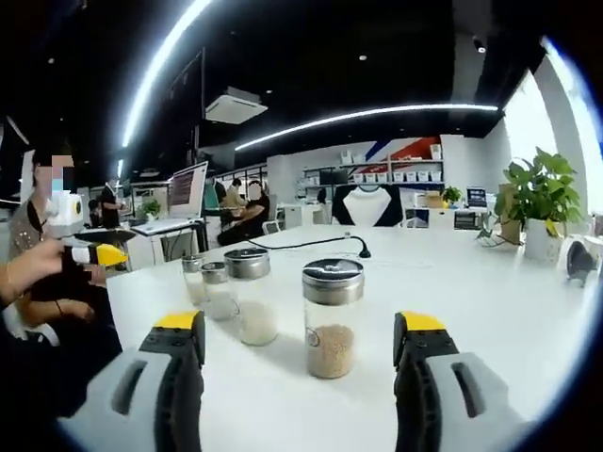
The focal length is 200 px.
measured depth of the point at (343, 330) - 0.15 m.
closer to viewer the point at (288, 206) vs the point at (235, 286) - The point at (235, 286).
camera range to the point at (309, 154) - 5.60 m.
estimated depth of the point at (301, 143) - 5.47 m.
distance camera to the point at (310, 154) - 5.58 m.
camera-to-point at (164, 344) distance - 0.06 m.
